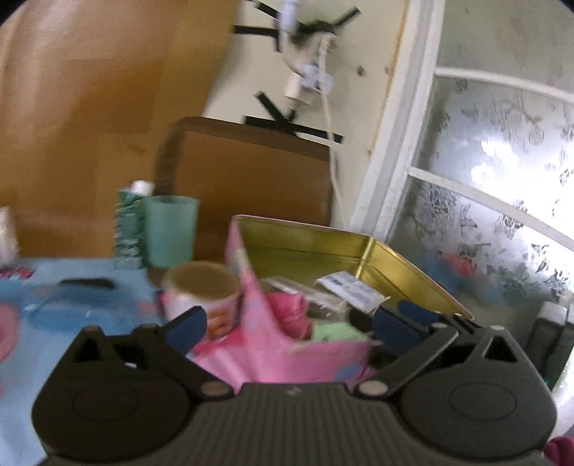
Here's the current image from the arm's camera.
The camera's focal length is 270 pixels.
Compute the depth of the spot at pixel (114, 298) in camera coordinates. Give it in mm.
about 241 mm
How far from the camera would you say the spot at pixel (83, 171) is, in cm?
about 32.5 cm
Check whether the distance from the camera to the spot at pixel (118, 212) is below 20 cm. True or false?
false
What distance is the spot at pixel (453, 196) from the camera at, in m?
about 0.502 m
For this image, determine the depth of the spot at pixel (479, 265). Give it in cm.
about 45.4 cm
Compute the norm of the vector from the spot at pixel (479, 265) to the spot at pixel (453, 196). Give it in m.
about 0.159 m
